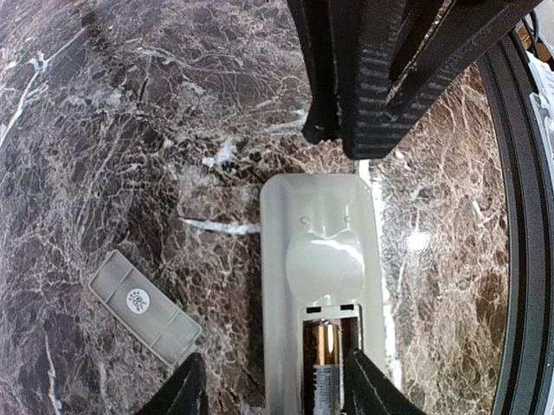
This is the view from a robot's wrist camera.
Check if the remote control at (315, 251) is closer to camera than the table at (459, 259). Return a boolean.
True
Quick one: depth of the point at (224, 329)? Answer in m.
Around 0.119 metres.
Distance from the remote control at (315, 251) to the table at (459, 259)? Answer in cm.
Around 8.6 centimetres.
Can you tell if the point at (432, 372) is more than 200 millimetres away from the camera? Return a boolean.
False
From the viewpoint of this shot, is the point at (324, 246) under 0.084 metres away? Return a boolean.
False
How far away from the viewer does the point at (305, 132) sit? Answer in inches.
Around 3.3 inches.
